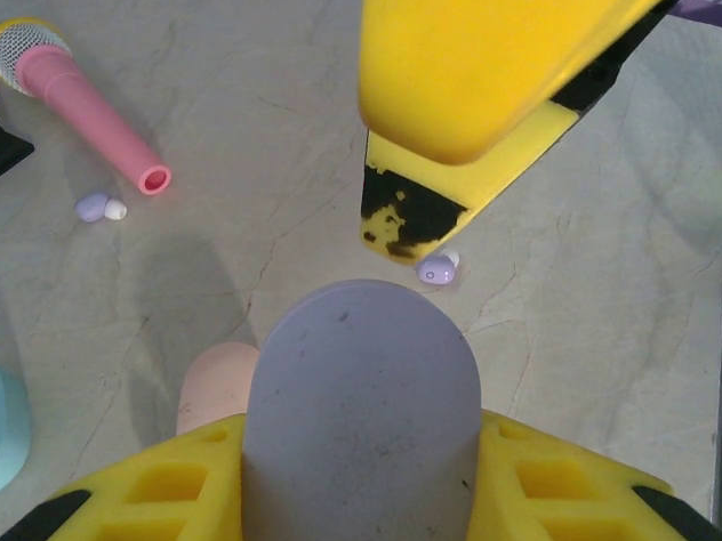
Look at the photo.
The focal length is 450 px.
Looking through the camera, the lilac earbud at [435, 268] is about 245mm away.
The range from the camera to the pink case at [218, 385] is 192mm.
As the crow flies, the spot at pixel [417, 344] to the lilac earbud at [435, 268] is 175mm.
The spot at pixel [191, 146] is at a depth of 308mm.
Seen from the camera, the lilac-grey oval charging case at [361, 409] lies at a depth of 70mm.
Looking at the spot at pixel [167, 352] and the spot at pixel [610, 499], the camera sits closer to the spot at pixel [610, 499].
